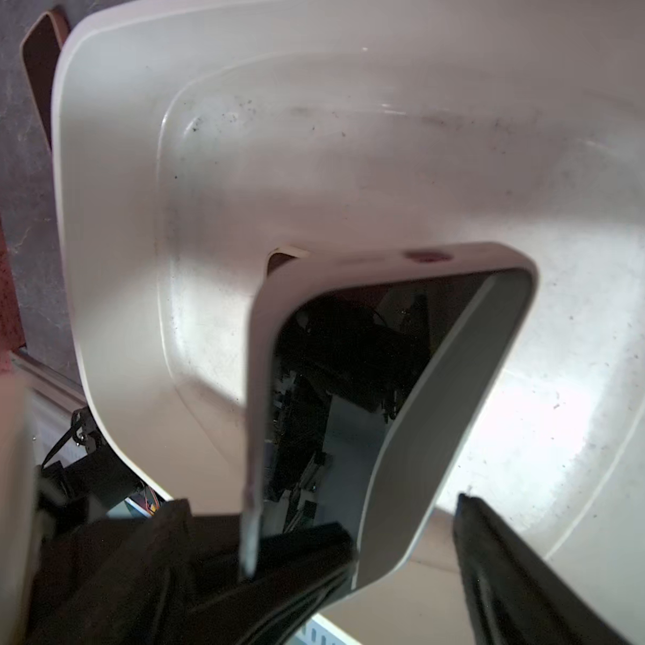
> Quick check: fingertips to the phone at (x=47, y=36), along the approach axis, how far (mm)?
Around 330 mm to go.
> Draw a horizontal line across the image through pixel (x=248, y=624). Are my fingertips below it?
No.
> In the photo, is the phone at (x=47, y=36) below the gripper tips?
No.
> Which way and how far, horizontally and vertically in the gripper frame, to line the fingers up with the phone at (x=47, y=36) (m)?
Go 0.248 m to the left and 0.153 m up.
